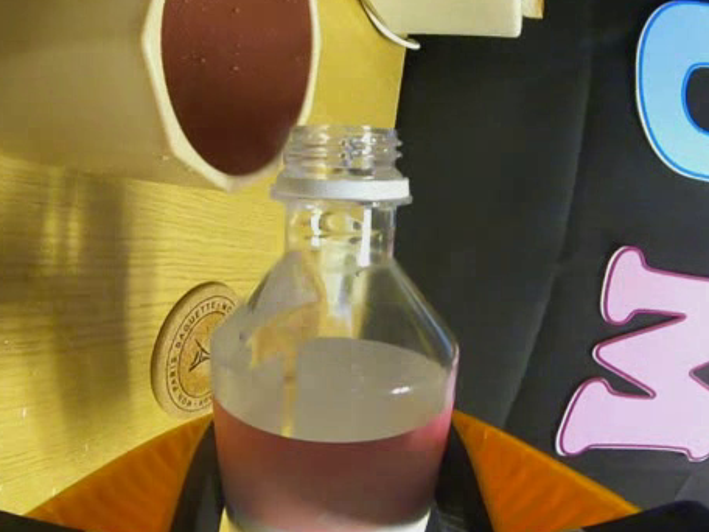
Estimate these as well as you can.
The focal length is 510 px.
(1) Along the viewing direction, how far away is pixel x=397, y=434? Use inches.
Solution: 4.1
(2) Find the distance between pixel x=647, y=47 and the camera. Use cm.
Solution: 55.6
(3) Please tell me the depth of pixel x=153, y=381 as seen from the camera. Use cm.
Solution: 23.7
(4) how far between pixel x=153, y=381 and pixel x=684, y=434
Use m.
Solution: 0.741
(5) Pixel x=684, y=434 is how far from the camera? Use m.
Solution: 0.612
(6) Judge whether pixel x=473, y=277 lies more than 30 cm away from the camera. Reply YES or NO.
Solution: YES
